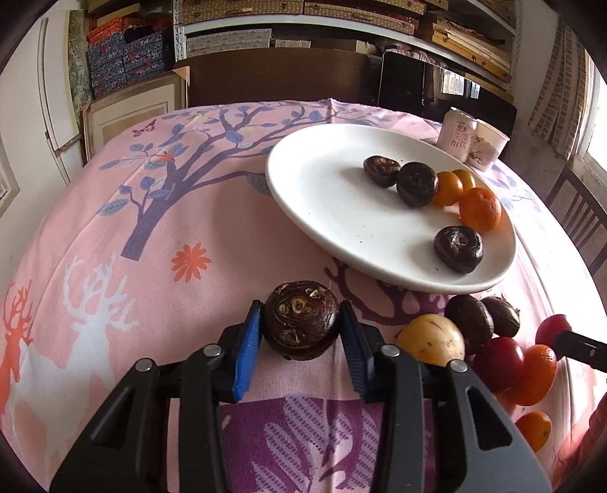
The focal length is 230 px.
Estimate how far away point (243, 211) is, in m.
0.194
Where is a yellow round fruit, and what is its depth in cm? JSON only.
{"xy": [431, 338], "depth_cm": 9.9}
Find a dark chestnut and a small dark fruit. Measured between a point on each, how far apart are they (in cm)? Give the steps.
Dark chestnut: at (300, 310), depth ≈ 10.7 cm
Small dark fruit: at (416, 180), depth ≈ 19.3 cm
Offset across the image ≈ 14.3 cm
Depth offset = 19.3 − 10.7 = 8.6 cm
Distance = √(offset across the image² + depth offset²) = √(14.3² + 8.6²) = 16.7 cm
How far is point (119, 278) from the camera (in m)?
0.141
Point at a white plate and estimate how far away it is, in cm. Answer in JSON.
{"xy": [319, 182], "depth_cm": 21.8}
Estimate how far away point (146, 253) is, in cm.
15.9
